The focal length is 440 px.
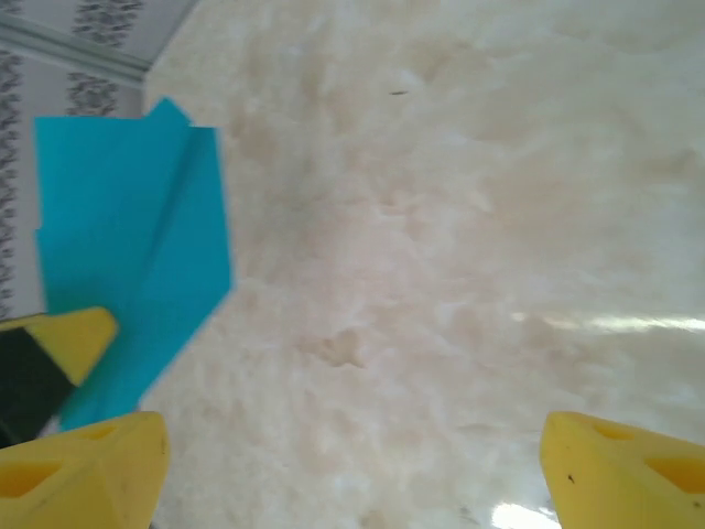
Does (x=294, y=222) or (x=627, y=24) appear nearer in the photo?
(x=627, y=24)

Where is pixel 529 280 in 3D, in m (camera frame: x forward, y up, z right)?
(0.208, -0.005, 0.085)

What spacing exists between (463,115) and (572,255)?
0.10m

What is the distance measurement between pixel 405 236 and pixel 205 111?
36.5 cm

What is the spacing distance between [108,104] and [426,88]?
700 millimetres

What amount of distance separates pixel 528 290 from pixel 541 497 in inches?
3.78

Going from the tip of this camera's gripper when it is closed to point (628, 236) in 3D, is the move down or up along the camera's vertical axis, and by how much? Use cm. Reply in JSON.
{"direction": "up", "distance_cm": 4.9}

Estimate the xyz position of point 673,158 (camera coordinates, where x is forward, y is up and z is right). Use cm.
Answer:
(16.6, 4.3, 12.4)

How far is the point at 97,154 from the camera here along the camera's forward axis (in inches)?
8.34

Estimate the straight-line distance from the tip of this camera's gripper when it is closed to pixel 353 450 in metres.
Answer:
0.22

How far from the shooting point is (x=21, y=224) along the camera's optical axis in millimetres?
673

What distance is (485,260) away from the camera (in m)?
0.23

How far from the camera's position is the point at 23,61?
69.2cm

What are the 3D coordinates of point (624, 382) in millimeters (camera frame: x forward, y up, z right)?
(176, -47, 111)

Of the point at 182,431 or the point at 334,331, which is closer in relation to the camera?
the point at 334,331

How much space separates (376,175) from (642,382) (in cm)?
19.0

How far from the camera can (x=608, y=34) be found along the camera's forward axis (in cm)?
18.6

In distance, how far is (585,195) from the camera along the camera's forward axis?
0.19m

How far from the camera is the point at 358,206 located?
0.993 ft

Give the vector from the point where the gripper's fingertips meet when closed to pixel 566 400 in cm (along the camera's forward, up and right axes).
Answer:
(9.9, -2.3, 9.5)

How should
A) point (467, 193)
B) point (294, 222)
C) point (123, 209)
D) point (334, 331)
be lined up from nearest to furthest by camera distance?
point (123, 209)
point (467, 193)
point (334, 331)
point (294, 222)

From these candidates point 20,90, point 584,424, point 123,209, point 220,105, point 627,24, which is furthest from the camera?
point 20,90

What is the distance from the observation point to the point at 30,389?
17.9cm

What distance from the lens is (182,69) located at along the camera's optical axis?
585 mm

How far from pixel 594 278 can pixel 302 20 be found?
0.32 metres

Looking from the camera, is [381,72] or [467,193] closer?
[467,193]

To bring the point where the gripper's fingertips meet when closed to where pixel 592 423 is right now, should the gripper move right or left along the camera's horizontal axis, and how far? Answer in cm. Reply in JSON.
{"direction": "right", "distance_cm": 4.5}
